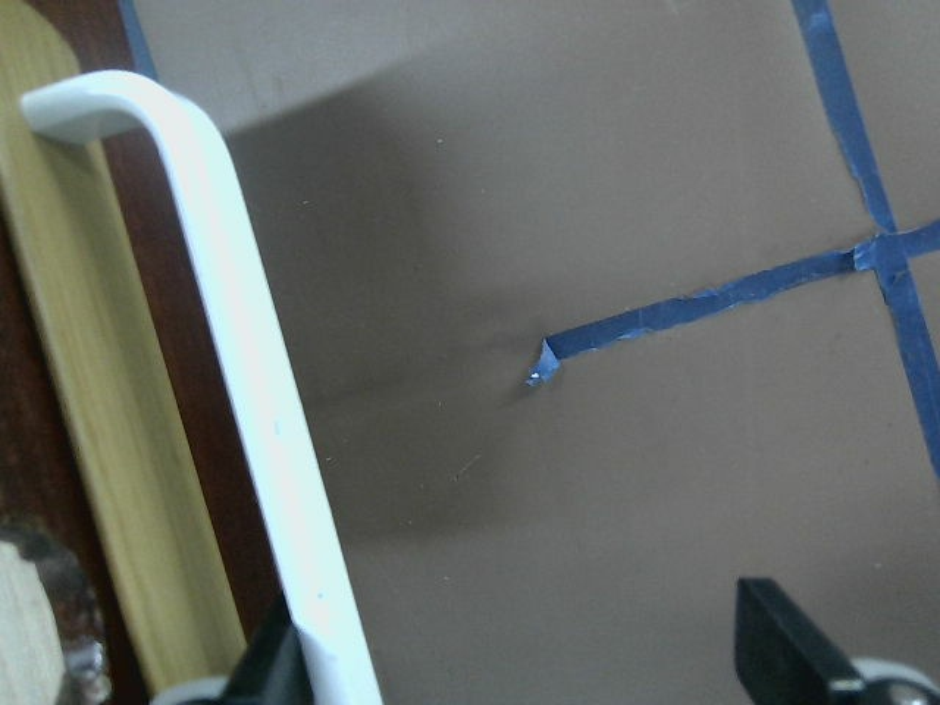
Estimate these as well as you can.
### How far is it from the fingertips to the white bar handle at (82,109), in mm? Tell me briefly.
Something like 140mm.

